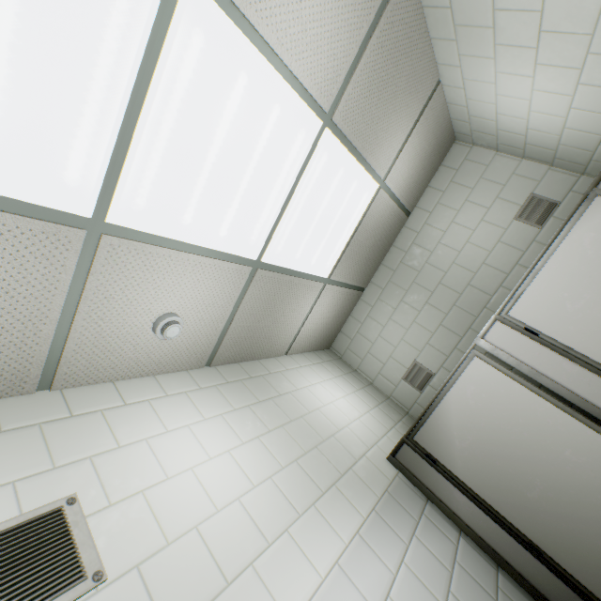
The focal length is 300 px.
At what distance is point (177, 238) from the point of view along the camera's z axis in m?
1.56

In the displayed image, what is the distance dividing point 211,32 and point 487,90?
85.2 inches

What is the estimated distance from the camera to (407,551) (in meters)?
1.70

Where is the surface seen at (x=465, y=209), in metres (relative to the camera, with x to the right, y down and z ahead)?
(1.75, -0.96, 3.19)

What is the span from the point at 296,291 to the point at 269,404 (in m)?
0.95

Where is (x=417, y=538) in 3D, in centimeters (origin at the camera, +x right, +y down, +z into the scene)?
(71, 144, 182)

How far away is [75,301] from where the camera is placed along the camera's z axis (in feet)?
4.52

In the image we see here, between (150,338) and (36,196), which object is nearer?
(36,196)

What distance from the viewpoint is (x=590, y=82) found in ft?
5.84

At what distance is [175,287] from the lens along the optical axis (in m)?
1.71

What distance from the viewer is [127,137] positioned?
46.6 inches

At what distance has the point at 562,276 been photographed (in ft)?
5.76

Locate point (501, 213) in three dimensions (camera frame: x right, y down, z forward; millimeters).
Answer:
(2012, -868, 3002)

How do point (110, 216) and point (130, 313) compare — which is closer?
point (110, 216)

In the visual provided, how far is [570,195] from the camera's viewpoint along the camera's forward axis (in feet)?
8.93

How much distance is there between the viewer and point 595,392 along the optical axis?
1.69 meters

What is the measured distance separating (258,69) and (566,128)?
7.69ft

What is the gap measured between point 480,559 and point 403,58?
10.9 ft

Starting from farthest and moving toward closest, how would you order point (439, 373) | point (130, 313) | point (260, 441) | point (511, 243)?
point (439, 373), point (511, 243), point (260, 441), point (130, 313)

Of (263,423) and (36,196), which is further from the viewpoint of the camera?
(263,423)

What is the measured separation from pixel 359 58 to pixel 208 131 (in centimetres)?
109

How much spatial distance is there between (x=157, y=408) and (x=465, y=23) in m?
2.97

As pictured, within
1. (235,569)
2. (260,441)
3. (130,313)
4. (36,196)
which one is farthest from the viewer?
(260,441)
